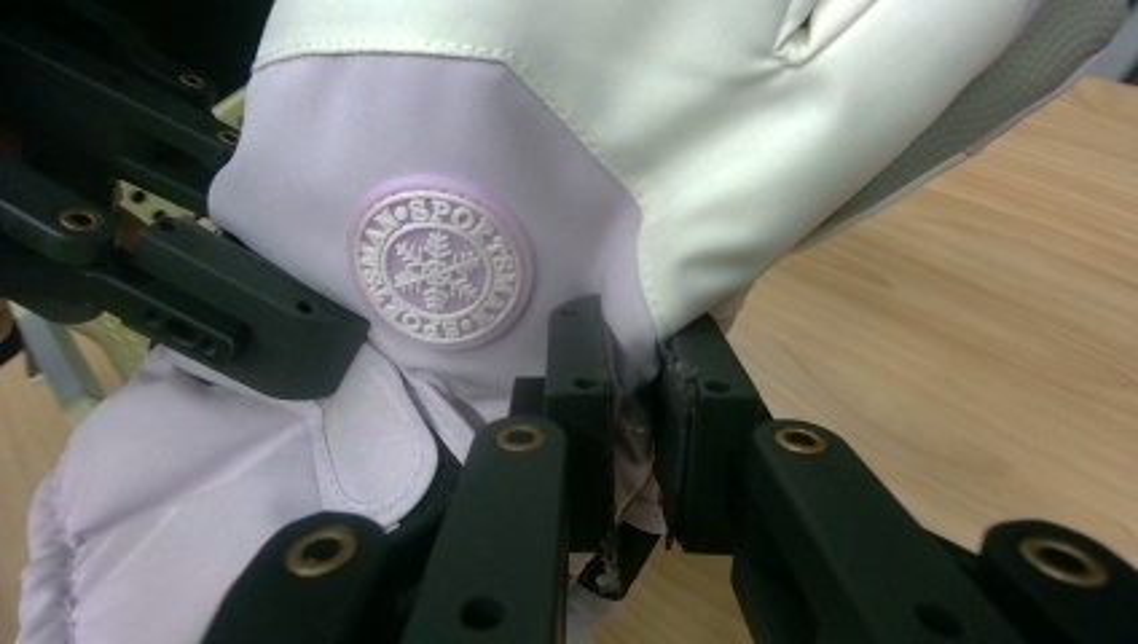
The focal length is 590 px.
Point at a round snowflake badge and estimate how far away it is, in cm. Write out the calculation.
Pixel: (441, 269)
Edges: (375, 203), (501, 329)
Apparent size = √((501 − 375)² + (329 − 203)²) = 178 px
True size ≈ 2.9 cm
Depth = focal length × true size ÷ apparent size = 590 × 2.9 ÷ 178 = 9.6 cm
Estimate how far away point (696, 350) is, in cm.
8.9
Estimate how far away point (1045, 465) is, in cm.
22.3
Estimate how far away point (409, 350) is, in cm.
10.7
